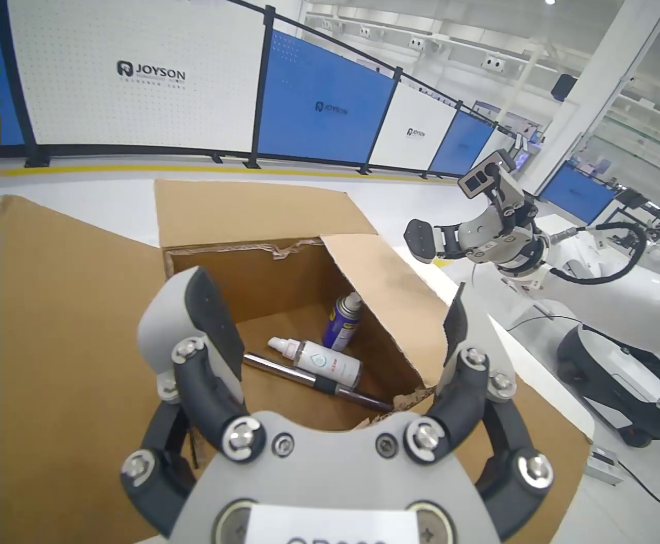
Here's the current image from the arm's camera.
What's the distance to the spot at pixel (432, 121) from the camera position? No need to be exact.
130 inches
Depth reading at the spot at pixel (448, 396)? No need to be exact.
3 inches
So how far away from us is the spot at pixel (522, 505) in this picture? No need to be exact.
2 inches
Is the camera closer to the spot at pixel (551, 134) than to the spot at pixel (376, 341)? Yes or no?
no
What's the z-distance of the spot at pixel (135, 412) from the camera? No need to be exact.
5 inches
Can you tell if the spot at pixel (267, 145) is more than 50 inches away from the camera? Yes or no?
yes
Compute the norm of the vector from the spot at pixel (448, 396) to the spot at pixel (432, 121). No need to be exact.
160 inches
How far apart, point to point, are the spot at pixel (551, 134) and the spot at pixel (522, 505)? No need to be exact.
296 inches
